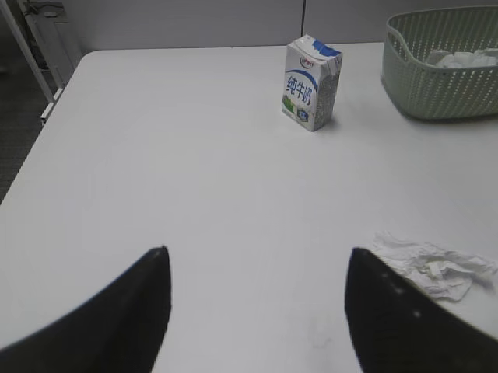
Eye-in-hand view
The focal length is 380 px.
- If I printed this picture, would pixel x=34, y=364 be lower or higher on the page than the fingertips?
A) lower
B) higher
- A) lower
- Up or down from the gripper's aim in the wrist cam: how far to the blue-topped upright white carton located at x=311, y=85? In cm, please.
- up by 1.2 centimetres
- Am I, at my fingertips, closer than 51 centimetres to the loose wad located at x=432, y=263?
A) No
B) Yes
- B) Yes
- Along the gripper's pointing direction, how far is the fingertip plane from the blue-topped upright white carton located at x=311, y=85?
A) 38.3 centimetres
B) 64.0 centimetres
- A) 38.3 centimetres
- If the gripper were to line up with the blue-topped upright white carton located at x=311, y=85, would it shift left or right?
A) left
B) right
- B) right
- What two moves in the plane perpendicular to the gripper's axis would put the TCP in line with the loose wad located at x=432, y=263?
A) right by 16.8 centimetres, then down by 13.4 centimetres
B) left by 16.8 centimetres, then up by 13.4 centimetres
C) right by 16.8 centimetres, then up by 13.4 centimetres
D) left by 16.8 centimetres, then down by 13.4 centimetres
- A) right by 16.8 centimetres, then down by 13.4 centimetres
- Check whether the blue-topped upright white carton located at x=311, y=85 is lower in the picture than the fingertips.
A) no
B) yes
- A) no
